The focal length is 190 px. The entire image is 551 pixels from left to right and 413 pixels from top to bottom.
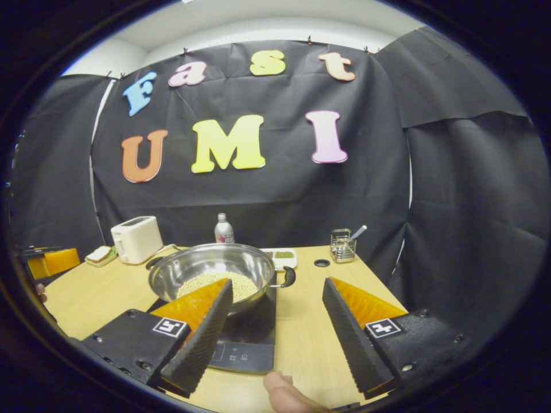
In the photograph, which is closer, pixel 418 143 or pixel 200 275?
pixel 200 275

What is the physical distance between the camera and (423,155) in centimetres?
61.2

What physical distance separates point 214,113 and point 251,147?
30.1 centimetres

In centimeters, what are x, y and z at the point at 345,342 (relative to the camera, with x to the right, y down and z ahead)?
(4.2, 9.1, 7.4)

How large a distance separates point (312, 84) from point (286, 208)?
0.76 meters

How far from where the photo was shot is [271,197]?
2.769ft

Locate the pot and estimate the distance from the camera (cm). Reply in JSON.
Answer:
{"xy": [213, 272], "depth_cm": 42.9}

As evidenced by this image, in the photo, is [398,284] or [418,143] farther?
[398,284]

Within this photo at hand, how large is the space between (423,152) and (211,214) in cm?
107.2

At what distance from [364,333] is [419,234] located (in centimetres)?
88.9

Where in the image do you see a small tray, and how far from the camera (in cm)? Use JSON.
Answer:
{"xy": [282, 257], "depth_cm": 63.2}

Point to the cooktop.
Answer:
(246, 344)

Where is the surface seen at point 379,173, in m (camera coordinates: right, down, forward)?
(0.507, -0.185, 0.785)

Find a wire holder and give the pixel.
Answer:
[343, 246]

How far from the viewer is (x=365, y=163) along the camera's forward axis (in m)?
0.79

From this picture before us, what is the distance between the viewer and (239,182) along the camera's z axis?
33.24 inches

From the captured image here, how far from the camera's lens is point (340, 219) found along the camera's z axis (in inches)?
33.17

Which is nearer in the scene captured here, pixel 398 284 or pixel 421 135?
pixel 421 135

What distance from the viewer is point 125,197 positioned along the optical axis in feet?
2.61

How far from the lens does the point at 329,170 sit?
810 mm

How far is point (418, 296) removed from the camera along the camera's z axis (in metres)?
0.60
